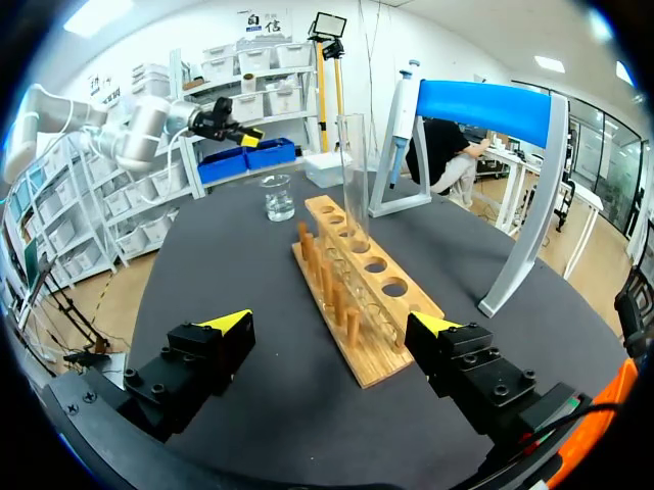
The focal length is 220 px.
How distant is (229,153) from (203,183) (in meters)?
0.535

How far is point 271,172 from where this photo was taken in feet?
6.748

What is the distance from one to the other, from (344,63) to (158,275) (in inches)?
103.74

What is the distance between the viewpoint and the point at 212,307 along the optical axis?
25.9 centimetres

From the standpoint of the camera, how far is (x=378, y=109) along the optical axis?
232.0 centimetres

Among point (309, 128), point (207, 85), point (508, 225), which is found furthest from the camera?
point (309, 128)

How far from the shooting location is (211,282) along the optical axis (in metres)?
0.302

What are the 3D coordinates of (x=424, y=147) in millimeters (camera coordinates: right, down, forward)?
(191, -185, 384)

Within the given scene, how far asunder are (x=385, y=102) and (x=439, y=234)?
264.4 centimetres

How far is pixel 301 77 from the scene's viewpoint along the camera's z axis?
1640 mm

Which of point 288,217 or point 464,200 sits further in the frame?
point 464,200

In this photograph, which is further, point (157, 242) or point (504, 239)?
point (157, 242)

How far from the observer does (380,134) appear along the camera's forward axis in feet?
8.221

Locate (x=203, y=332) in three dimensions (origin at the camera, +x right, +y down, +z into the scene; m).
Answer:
(-0.047, 0.035, 0.064)

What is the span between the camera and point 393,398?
153mm

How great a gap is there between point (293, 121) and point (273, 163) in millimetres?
758

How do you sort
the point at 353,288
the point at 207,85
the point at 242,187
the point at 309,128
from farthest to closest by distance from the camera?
the point at 309,128 > the point at 207,85 > the point at 242,187 > the point at 353,288

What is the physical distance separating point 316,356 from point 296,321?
0.054 m

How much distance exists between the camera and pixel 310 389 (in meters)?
0.170

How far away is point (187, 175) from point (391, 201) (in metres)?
1.746

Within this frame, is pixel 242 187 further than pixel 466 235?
Yes

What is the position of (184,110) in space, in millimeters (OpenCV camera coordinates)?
(-370, -322, 378)

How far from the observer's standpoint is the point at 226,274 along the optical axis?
31.5cm
